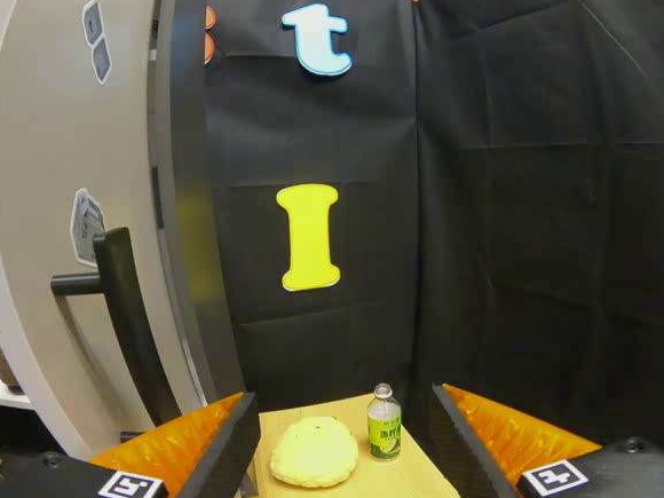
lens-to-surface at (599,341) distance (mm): 602
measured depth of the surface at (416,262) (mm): 1209
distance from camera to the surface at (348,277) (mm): 1150
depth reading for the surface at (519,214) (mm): 788
